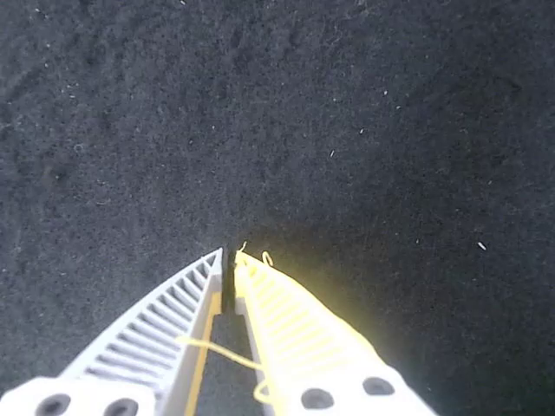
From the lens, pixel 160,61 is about 15 centimetres away.
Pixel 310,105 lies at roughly 14 centimetres from the camera.
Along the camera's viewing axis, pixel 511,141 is 14 centimetres out.
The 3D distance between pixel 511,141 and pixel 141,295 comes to 14 centimetres.
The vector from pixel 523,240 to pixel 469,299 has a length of 3 centimetres.
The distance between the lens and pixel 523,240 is 13 centimetres.
